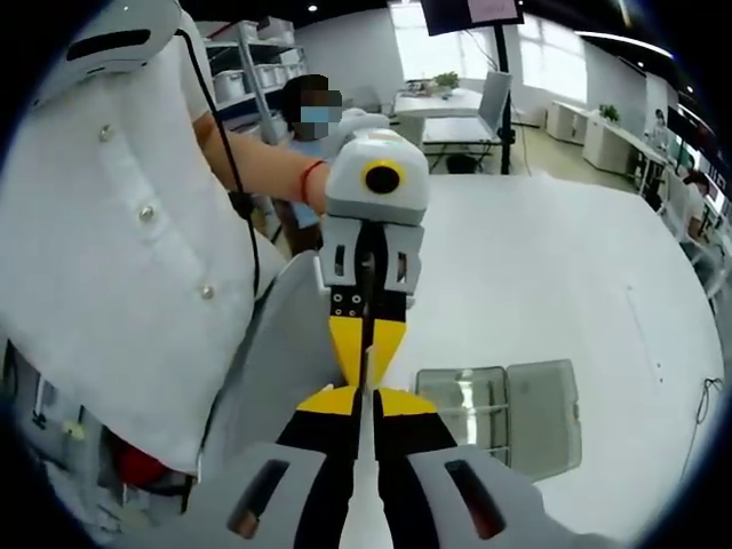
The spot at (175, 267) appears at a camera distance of 148 millimeters.
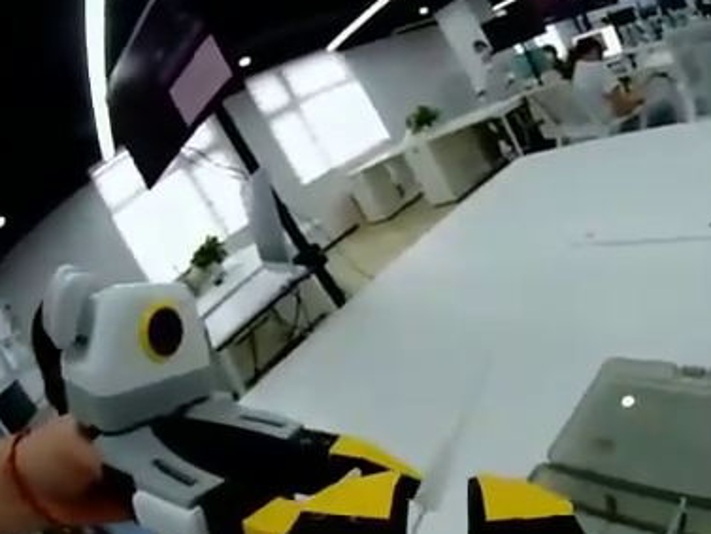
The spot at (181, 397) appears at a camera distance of 182 millimeters.
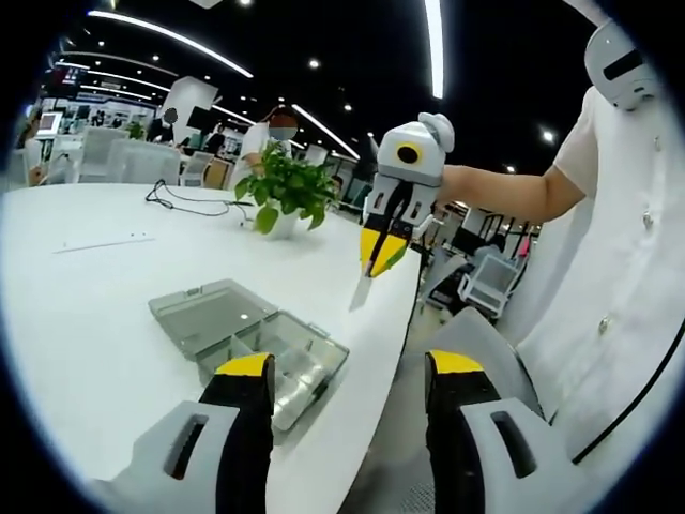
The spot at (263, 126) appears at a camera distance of 1443 millimeters.
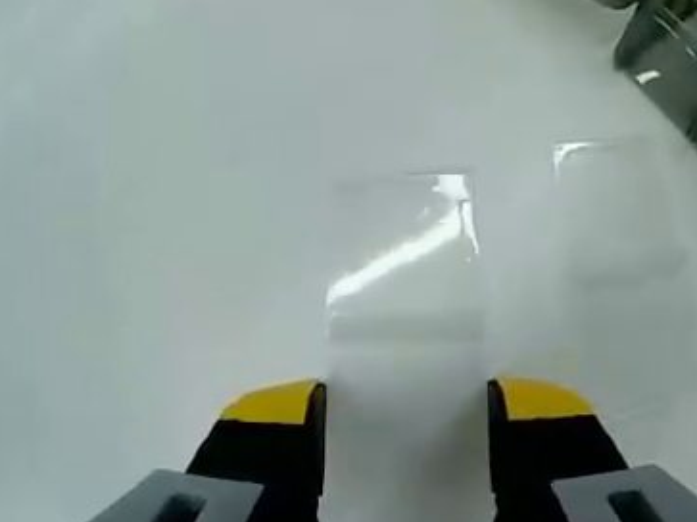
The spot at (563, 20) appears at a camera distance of 155 millimeters.
